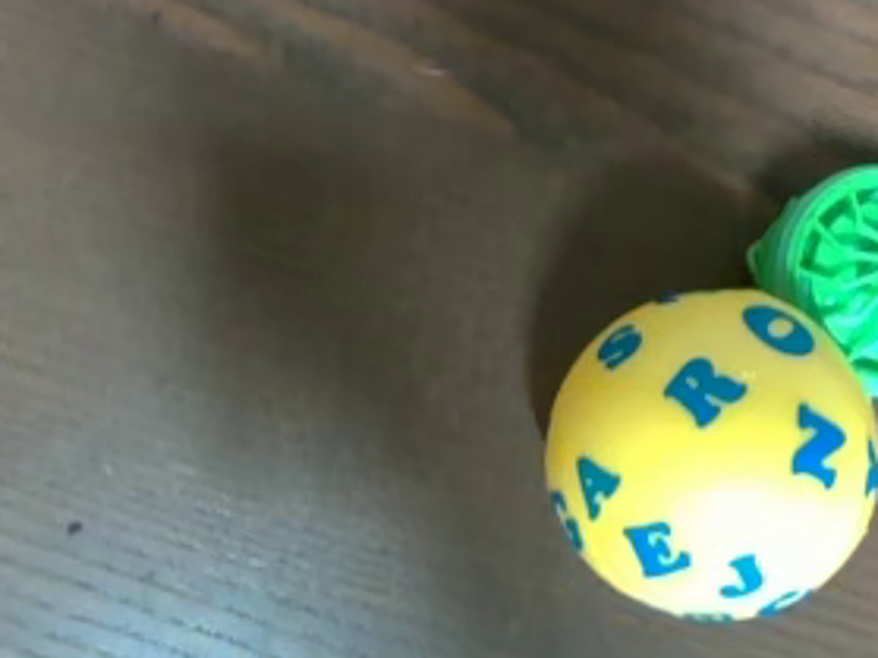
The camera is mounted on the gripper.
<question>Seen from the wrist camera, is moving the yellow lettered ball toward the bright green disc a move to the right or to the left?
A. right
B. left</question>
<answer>A</answer>
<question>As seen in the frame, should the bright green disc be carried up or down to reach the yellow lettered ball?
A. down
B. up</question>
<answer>A</answer>
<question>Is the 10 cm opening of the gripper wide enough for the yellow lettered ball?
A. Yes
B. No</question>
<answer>A</answer>
